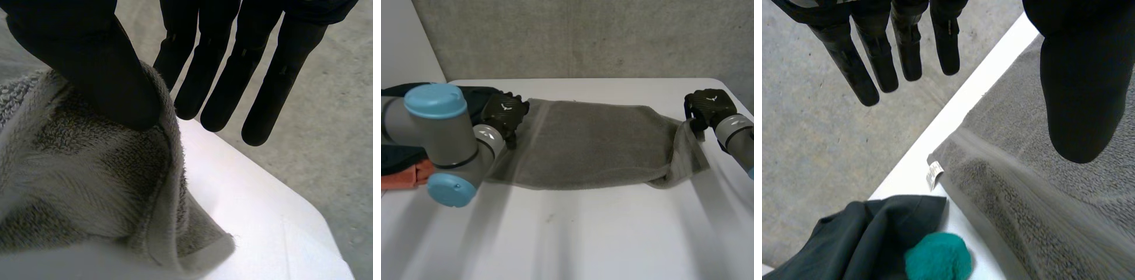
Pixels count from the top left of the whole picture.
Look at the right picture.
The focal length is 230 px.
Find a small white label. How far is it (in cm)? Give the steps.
Position in the image: (933, 174)
Edges: (928, 183), (939, 163)
Apparent size = √((939 − 928)² + (183 − 163)²) = 23 px
Real size ≈ 4.2 cm
Distance from the camera = focal length × real size / apparent size = 230 × 4.2 / 23 = 42.0 cm
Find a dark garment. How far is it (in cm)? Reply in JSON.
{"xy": [873, 233], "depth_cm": 21.4}
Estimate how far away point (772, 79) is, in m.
0.48
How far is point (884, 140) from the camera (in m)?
0.60
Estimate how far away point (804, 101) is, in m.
0.51
